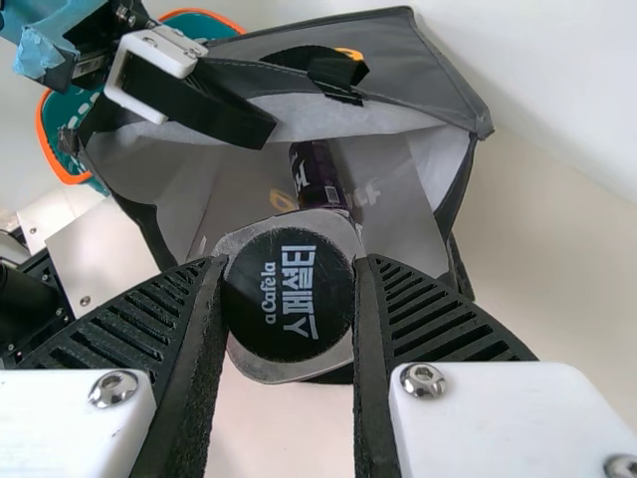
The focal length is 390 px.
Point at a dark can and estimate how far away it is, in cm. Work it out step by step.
Pixel: (319, 188)
Edge pixels: (295, 181), (336, 172)
Size in the image = √((336 − 295)² + (181 − 172)²) = 42 px
Physical size ≈ 5.0 cm
Distance from the camera = focal length × physical size / size in the image = 390 × 5.0 / 42 = 46.4 cm
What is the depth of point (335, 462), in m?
0.37
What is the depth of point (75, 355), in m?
0.07
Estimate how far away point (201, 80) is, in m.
0.24
